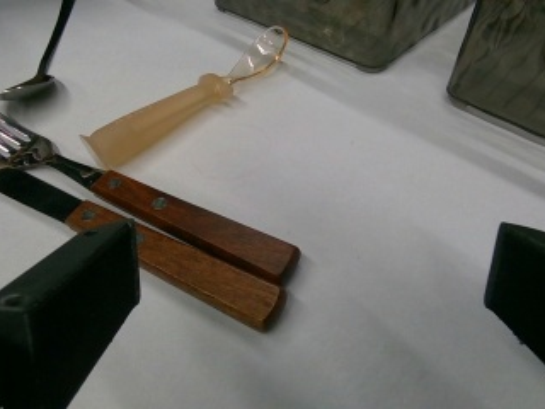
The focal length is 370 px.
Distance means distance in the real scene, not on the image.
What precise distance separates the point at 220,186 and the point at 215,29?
14.7cm

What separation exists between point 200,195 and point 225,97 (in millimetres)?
69

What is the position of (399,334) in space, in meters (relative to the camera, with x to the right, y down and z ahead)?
(0.041, 0.042, 0.120)

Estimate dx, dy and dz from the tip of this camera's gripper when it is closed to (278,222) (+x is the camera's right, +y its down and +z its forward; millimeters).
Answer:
(-7, 1, 40)

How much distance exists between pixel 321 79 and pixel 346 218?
3.86 inches

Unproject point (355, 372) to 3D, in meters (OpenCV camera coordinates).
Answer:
(0.026, 0.052, 0.114)

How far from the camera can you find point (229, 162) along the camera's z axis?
17.5 centimetres

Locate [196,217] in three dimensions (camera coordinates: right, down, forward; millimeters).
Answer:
(-30, 5, 145)

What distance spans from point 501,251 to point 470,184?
82 millimetres

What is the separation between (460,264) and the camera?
13.3 centimetres

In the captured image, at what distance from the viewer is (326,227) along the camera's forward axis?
0.149 metres

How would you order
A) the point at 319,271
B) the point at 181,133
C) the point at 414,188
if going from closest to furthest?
1. the point at 319,271
2. the point at 414,188
3. the point at 181,133

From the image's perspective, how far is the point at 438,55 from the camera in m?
0.215

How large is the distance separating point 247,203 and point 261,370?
0.068 m

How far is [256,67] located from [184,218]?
118 millimetres

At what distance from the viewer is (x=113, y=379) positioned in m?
0.120

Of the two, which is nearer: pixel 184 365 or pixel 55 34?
pixel 184 365

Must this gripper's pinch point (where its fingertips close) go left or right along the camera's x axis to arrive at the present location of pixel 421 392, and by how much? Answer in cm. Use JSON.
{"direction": "right", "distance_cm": 3.5}

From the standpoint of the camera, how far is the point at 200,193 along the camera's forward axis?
0.543 ft

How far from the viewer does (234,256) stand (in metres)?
0.135

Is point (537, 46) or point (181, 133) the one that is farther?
point (181, 133)

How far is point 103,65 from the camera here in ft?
0.793

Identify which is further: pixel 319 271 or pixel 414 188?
pixel 414 188

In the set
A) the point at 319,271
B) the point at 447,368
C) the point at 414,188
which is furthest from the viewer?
the point at 414,188

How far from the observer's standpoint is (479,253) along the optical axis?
0.136 meters

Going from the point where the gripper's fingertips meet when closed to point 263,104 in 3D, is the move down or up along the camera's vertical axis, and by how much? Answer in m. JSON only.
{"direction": "up", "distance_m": 0.060}

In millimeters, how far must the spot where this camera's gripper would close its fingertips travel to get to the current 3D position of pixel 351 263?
36
